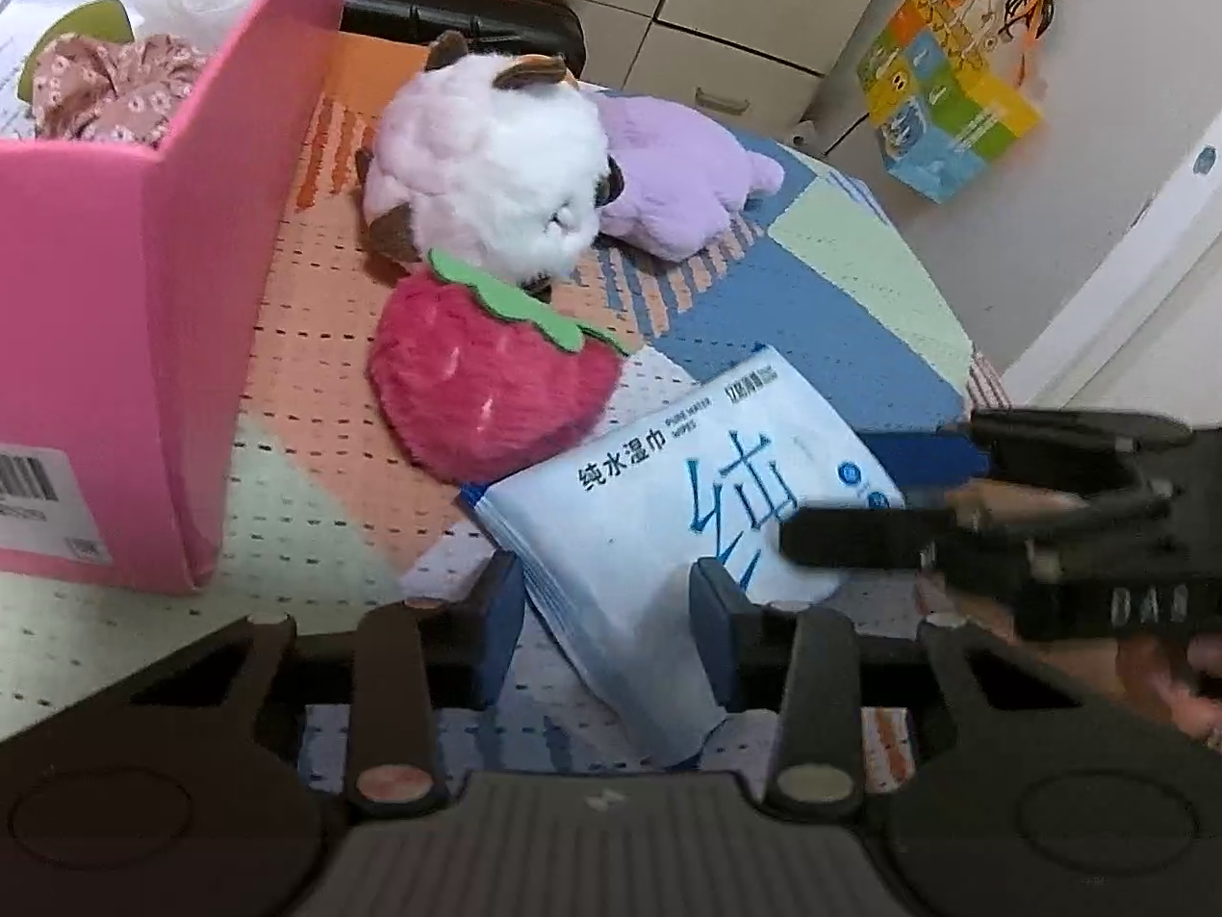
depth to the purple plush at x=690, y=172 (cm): 26.9
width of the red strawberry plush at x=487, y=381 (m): 0.058
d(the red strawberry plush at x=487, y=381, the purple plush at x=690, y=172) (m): 0.148
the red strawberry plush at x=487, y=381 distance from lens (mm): 164
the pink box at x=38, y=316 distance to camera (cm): 6.7
